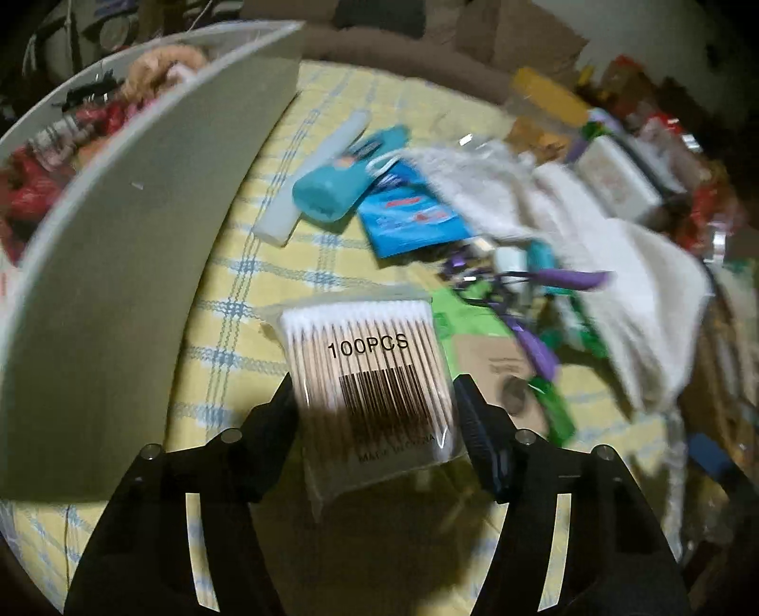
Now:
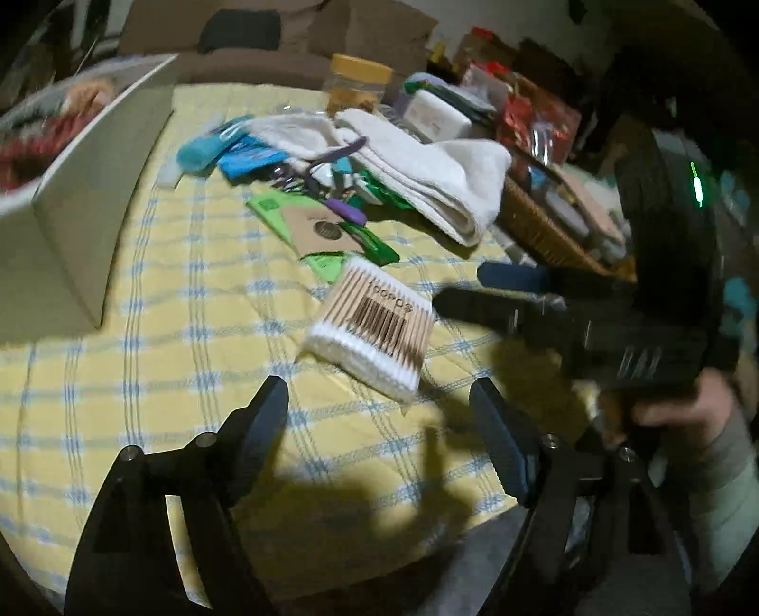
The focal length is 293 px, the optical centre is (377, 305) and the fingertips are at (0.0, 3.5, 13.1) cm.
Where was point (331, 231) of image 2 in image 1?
[517, 399]
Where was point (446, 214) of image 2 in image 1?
[637, 373]
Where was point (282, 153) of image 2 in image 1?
[459, 220]
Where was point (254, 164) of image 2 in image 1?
[418, 234]
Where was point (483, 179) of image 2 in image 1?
[679, 324]
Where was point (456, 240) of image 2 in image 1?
[634, 407]
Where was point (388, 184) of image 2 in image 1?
[595, 320]
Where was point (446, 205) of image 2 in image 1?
[641, 360]
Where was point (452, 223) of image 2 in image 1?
[639, 386]
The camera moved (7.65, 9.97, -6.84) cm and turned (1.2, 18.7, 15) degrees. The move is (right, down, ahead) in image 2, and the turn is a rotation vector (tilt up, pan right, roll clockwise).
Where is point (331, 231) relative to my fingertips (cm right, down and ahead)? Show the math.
Match in image 1: (517, 399)
Lens distortion: large, but it has little effect on this depth
With the camera's turn undone = (517, 399) rotated by (-1.2, -18.7, -15) degrees = (431, 372)
Disparity in y = 372 − 231 = 141 px
Pixels from centre = 372 − 305 = 67 px
Depth = (focal length × move down − pixels from centre × move ahead) / disparity = (293 × 9.97 − 67 × (-6.84)) / 141 = (2921.21 − (-458.28)) / 141 = 3379.49 / 141 = 24.0 cm
Right of the camera ≈ -3.9 cm
Down from the camera ≈ -6.2 cm
Offset = (right, down, depth) − fingertips = (-3.9, -6.2, 24.0) − (0.0, 3.5, 13.1) = (-3.9, -9.7, 10.9) cm
Between the fingers? no
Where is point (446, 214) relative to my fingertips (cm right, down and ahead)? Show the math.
Match in image 1: (637, 373)
Lens distortion: large, but it has little effect on this depth
With the camera's turn undone = (637, 373) rotated by (-1.2, -18.7, -15) degrees = (509, 320)
Disparity in y = 320 − 214 = 106 px
Pixels from centre = 320 − 305 = 15 px
Depth = (focal length × move down − pixels from centre × move ahead) / disparity = (293 × 9.97 − 15 × (-6.84)) / 106 = (2921.21 − (-102.6)) / 106 = 3023.81 / 106 = 28.5 cm
Right of the camera ≈ 7.0 cm
Down from the camera ≈ -9.4 cm
Offset = (right, down, depth) − fingertips = (7.0, -9.4, 28.5) − (0.0, 3.5, 13.1) = (7.0, -12.9, 15.4) cm
Between the fingers? no
